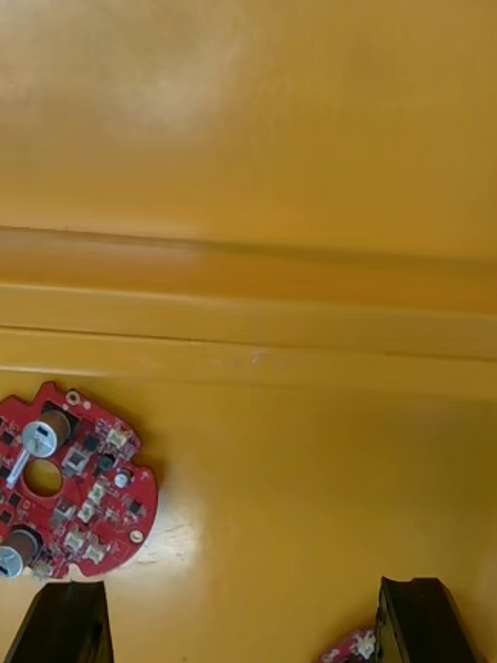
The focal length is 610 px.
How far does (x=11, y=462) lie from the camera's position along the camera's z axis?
0.27m

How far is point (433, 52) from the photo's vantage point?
0.733ft

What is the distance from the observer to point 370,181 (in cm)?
23.9

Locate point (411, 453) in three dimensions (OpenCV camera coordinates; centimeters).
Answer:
(7.5, 5.6, 27.8)

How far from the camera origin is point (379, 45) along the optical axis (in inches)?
8.77

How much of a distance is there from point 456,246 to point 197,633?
0.23 meters

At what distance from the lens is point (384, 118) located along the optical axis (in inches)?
9.11

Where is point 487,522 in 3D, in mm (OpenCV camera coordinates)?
(115, 92, 291)

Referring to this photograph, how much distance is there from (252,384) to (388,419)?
100mm

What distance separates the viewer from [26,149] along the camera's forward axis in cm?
23.5

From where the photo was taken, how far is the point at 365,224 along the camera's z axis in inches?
9.63

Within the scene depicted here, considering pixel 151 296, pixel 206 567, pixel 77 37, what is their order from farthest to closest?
pixel 206 567 > pixel 77 37 > pixel 151 296

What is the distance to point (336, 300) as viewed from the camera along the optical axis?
0.19 metres

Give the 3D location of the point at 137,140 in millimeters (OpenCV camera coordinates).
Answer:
(-44, -75, 234)

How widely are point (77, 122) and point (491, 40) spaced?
161 millimetres

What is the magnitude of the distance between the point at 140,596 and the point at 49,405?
113 mm

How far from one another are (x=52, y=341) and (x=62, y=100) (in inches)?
3.92

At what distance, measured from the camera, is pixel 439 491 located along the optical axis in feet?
0.94

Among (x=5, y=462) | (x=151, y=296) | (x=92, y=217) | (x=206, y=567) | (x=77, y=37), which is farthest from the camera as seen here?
(x=206, y=567)

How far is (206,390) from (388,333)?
0.10m

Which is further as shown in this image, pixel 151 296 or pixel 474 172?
pixel 474 172

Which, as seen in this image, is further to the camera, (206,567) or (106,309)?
(206,567)
